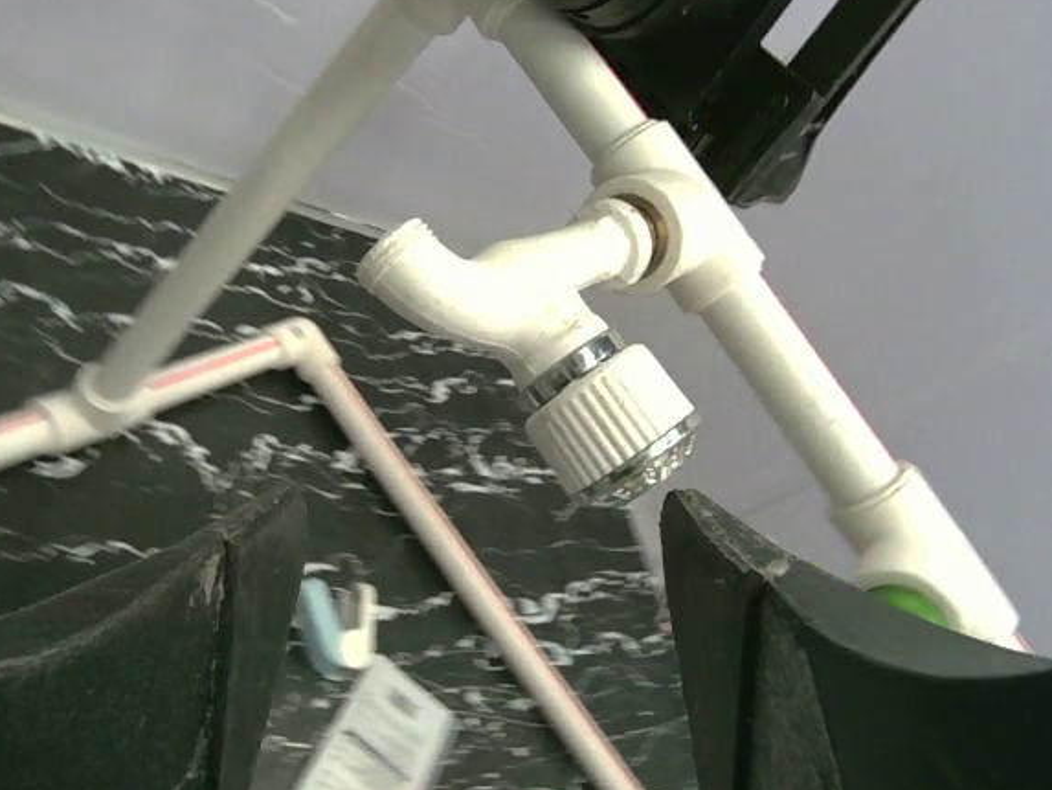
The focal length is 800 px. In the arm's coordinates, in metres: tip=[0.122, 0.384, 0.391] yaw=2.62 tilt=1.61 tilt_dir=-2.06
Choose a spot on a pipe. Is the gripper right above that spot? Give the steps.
Pipe: at (388, 41)
Where the gripper would land: below the image
Offset right in the image ≈ -0.028 m
Offset up in the image ≈ 0.225 m
Image right, in the arm's axes = (cos(yaw), sin(yaw)) = (cos(2.62), sin(2.62)) = (-0.867, 0.498)
Image up, in the arm's axes = (-sin(yaw), cos(yaw)) = (-0.498, -0.867)
Move = offset right × image right + offset up × image up = -0.028 × (-0.867, 0.498) + 0.225 × (-0.498, -0.867) = (-0.088, -0.209) m
Goal = tip + move = (0.122, 0.384) + (-0.088, -0.209) = (0.034, 0.175) m
Length of the move = √((-0.088)² + (-0.209)²) = 0.227 m
Lined up (within 0.02 m)? 0.227 ≥ 0.02, so no
